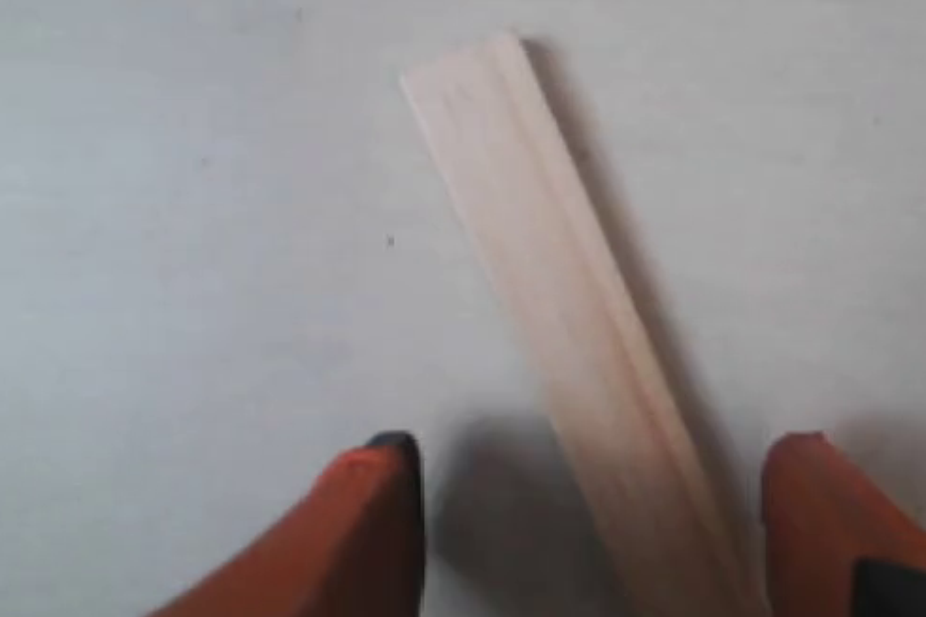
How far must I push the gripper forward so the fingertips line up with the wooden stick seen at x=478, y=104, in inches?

about 1.1 in

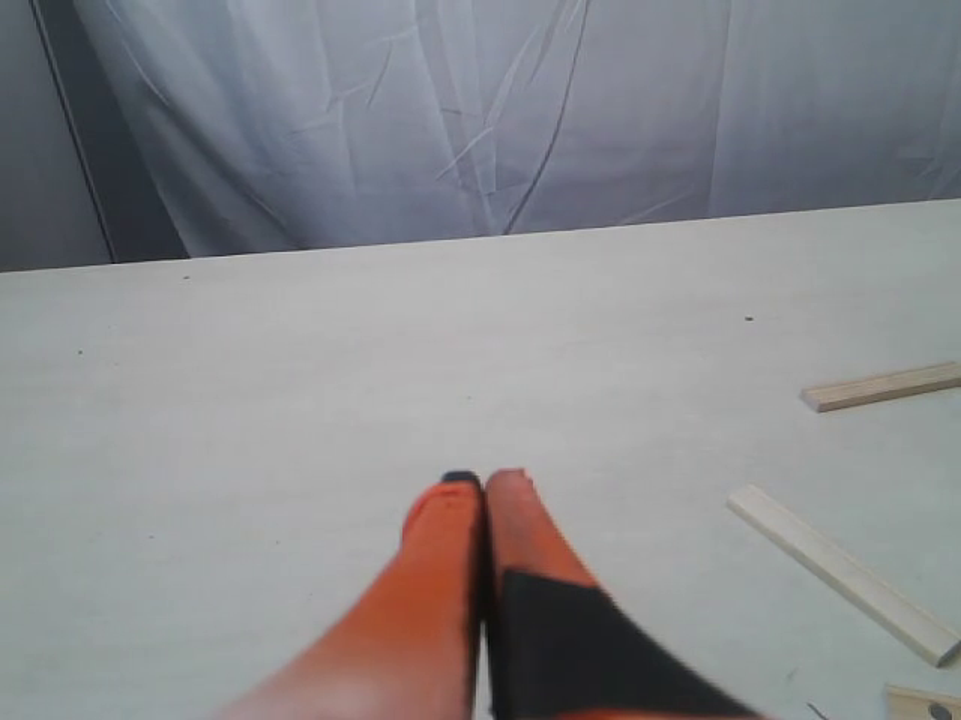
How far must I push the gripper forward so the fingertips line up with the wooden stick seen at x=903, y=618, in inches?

about 6.0 in

